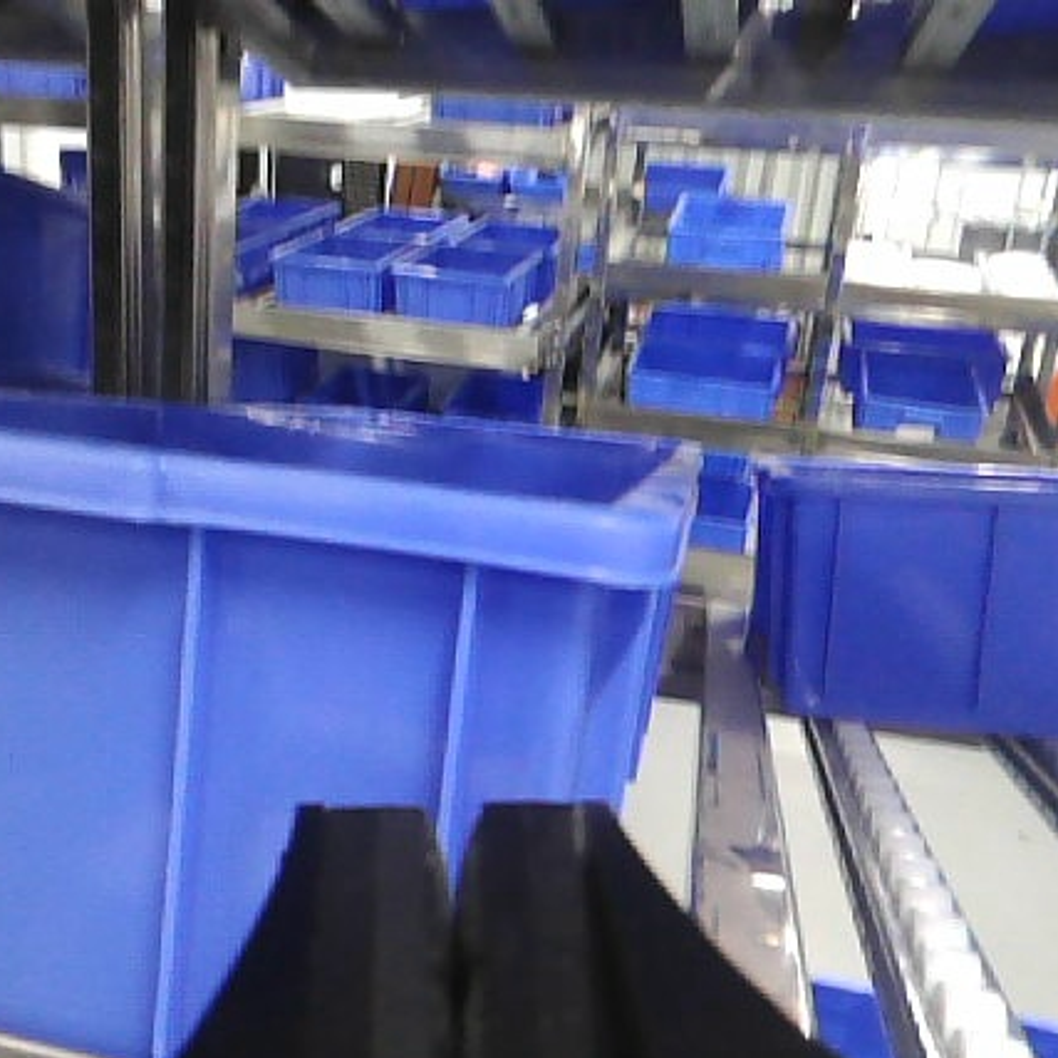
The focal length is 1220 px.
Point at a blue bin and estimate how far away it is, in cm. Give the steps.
Position in the image: (920, 605)
Edges: (992, 731), (1004, 471)
Size in the image = √((1004 - 992)² + (731 - 471)²) = 260 px
Actual size ≈ 17.6 cm
Depth = focal length · actual size / size in the image = 1220 · 17.6 / 260 = 82.6 cm
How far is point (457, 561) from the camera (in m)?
0.278
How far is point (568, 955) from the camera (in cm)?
9.4
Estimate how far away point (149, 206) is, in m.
0.957
